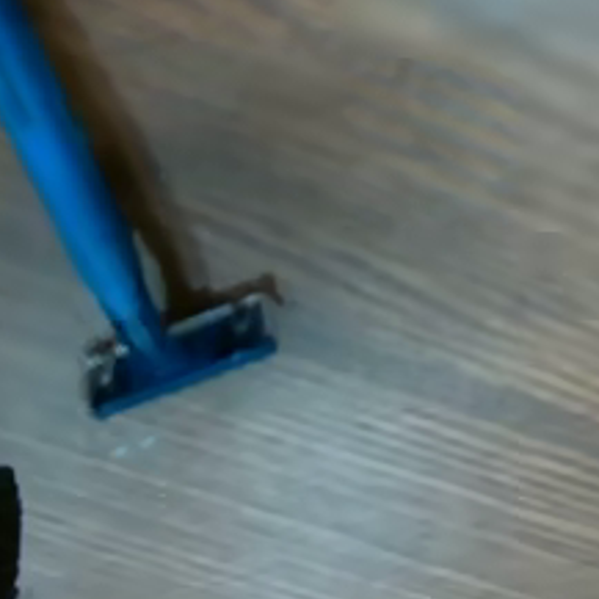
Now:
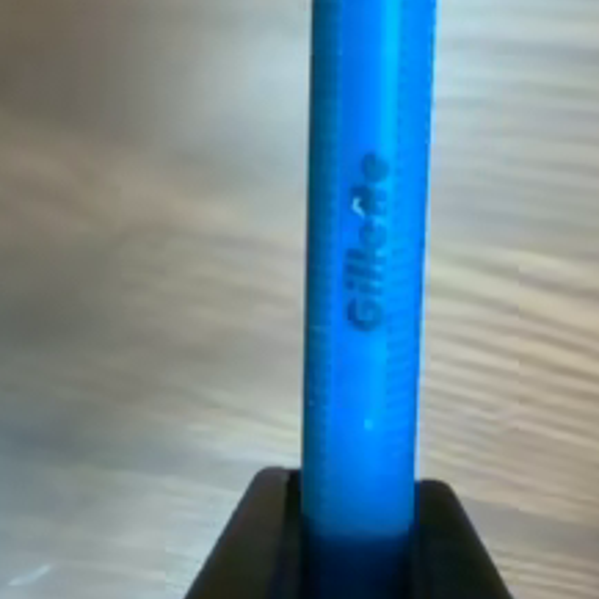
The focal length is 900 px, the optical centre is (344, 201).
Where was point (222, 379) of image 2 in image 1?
[387, 256]
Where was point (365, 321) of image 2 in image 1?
moved
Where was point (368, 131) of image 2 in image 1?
moved
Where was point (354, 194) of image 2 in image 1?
moved
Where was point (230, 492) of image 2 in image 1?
[377, 393]
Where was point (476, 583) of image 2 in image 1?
on the gripper
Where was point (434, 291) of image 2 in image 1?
out of view
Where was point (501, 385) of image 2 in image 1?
out of view
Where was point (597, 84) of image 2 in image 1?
out of view
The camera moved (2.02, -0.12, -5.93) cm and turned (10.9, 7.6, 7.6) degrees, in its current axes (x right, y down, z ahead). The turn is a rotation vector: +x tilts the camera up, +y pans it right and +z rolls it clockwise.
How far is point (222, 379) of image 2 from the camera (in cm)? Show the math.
Match in image 1: (387, 256)
Lens distortion: small
Corrected for the turn = (387, 256) rotated by (-10.9, -7.6, -7.6) degrees = (286, 434)
Shift in x = 286 - 222 = 64 px
Pixels from centre = 286 - 344 = -58 px
Depth = (focal length * move right - pixels from centre * move ahead) / shift = (900 * 2.02 - (-58) * (-5.93)) / 64 = (1818 - 343.94) / 64 = 1474.06 / 64 = 23.0 cm
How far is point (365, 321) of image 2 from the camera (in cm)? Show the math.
Match in image 1: it moved, so can't triangulate
Depth by eye ~ 7.4 cm
